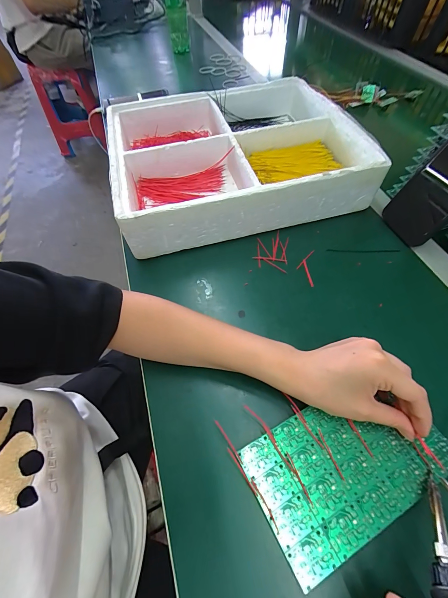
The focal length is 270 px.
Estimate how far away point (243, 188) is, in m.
0.414
